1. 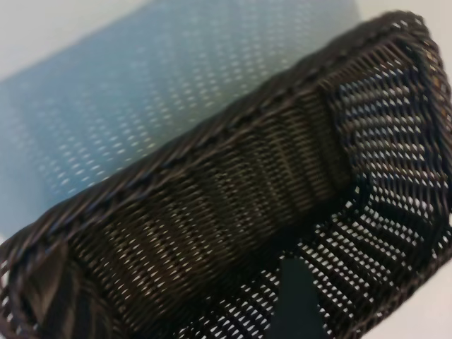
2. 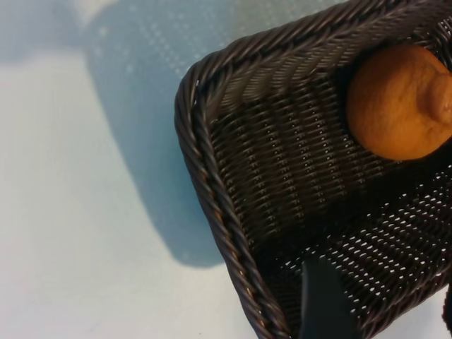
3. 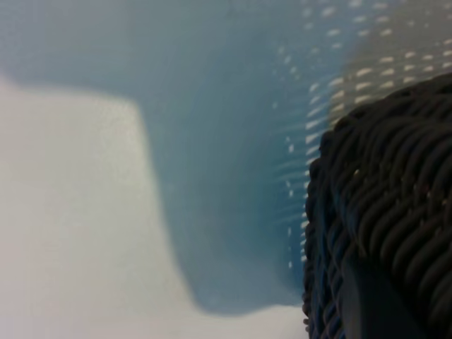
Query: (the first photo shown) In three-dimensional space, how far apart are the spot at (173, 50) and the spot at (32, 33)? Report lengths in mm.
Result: 90 millimetres
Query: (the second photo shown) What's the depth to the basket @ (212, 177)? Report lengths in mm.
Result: 218 millimetres
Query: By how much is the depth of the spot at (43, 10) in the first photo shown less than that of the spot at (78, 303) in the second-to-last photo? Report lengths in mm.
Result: 69 millimetres
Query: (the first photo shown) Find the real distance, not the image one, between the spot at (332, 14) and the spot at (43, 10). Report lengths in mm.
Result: 220 millimetres
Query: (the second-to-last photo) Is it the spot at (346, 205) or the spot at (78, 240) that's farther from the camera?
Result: The spot at (346, 205)
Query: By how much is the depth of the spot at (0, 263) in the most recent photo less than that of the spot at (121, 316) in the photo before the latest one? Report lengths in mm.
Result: 156 millimetres
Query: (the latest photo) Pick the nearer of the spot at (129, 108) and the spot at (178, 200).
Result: The spot at (129, 108)
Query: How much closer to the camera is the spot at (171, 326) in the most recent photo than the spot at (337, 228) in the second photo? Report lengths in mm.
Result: 117 millimetres
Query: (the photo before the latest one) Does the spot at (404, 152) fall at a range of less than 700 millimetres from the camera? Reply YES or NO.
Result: YES
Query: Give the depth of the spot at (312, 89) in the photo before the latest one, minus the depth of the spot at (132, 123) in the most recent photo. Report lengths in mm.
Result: 186 millimetres
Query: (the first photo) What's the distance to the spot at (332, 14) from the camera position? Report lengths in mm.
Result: 310 millimetres
